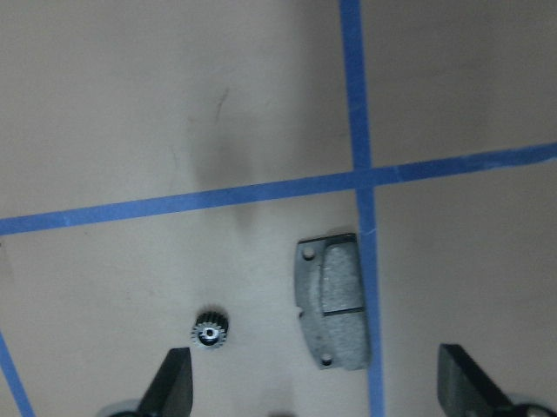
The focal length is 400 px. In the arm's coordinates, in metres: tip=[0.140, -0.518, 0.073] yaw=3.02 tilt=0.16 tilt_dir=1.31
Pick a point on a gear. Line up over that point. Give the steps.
Gear: pixel (210, 330)
Going straight down, the gripper lands at: (305, 271)
Offset right in the image ≈ -0.059 m
Offset up in the image ≈ -0.038 m
Image right, in the arm's axes = (cos(yaw), sin(yaw)) = (cos(3.02), sin(3.02)) = (-0.993, 0.121)
Image up, in the arm's axes = (-sin(yaw), cos(yaw)) = (-0.121, -0.993)
Move = offset right * image right + offset up * image up = -0.059 * (-0.993, 0.121) + (-0.038) * (-0.121, -0.993) = (0.063, 0.031) m
New position = tip + move = (0.140, -0.518) + (0.063, 0.031) = (0.203, -0.487) m
Length of the move = sqrt(0.063^2 + 0.031^2) = 0.070 m
Lined up before the move (within 0.02 m)? 0.070 >= 0.02, so no
